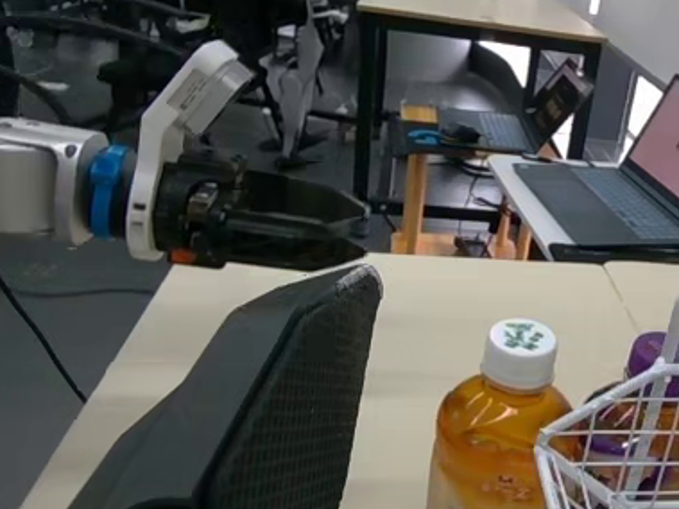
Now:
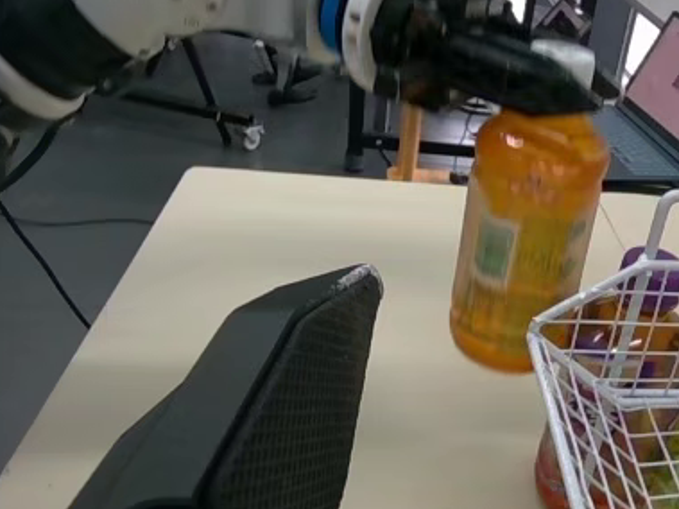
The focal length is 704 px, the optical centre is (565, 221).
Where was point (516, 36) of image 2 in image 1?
moved
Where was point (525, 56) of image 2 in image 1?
moved
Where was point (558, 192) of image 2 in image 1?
moved
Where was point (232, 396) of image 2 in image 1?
on the gripper
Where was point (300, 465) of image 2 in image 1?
on the gripper
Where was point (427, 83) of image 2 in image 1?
moved
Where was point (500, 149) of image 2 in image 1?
moved
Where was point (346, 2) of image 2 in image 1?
moved
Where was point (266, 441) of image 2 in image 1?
on the gripper
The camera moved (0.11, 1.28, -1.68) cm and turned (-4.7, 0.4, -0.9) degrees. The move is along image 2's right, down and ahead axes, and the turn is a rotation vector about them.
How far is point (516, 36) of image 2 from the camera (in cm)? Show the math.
In image 1: it moved, so can't triangulate
Depth by eye ≈ 29.6 cm
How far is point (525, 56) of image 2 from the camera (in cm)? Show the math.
In image 1: it moved, so can't triangulate
Depth by eye ≈ 27.5 cm
